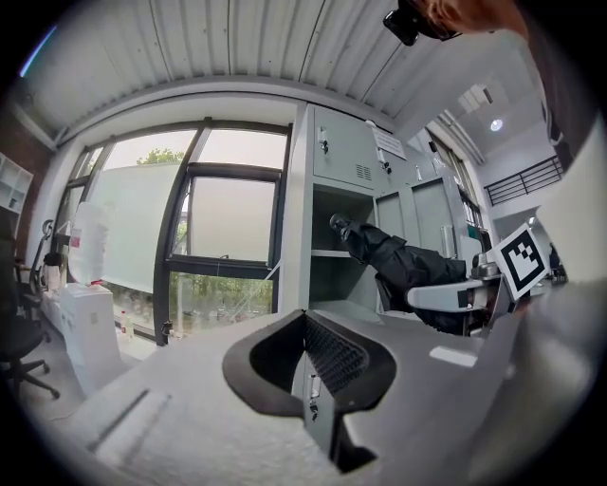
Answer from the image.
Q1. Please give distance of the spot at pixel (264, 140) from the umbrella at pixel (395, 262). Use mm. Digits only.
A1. 1710

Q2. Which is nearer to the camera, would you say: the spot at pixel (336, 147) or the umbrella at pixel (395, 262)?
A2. umbrella at pixel (395, 262)

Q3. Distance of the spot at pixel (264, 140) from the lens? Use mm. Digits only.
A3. 1346

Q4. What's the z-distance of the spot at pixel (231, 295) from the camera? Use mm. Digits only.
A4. 1075

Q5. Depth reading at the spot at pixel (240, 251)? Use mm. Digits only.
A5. 1152

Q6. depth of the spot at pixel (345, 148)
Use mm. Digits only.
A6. 514

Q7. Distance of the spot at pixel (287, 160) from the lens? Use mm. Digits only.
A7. 1233

